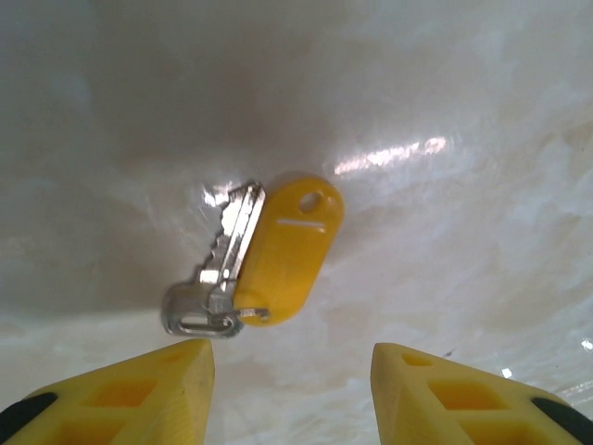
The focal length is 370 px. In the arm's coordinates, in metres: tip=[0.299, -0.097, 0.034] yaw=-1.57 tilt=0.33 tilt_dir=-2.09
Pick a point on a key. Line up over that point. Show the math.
Key: at (227, 255)
Where the gripper would land: (275, 306)
Gap right in the picture ≈ -0.012 m
Gap up in the picture ≈ 0.020 m
Picture right, in the arm's axes = (cos(yaw), sin(yaw)) = (cos(-1.57), sin(-1.57)) = (0.001, -1.000)
Picture up, in the arm's axes = (-sin(yaw), cos(yaw)) = (1.000, 0.001)
Move = gap right · picture right + gap up · picture up = -0.012 · (0.001, -1.000) + 0.020 · (1.000, 0.001) = (0.020, 0.012) m
New position = tip + move = (0.299, -0.097) + (0.020, 0.012) = (0.319, -0.085) m
Length of the move = √(0.020² + 0.012²) = 0.023 m
Lined up already (within 0.02 m)? 0.023 ≥ 0.02, so no
